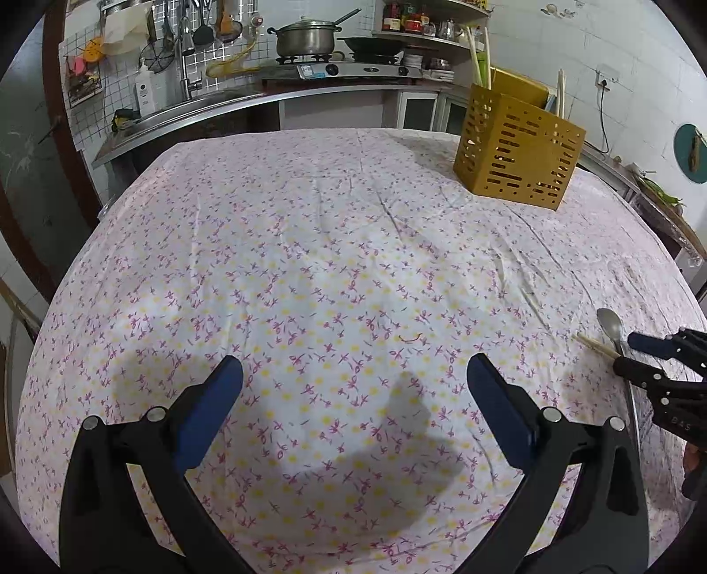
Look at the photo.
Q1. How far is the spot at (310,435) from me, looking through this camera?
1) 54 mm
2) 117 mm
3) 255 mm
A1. 2

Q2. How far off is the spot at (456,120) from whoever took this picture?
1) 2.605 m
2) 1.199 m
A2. 2

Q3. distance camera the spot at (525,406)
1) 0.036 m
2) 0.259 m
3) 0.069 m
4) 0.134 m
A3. 3

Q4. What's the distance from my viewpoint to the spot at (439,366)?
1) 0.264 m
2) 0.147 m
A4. 2

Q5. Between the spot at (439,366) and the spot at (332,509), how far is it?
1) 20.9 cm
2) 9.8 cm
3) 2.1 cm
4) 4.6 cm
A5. 2

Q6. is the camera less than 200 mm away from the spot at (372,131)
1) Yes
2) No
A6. 2

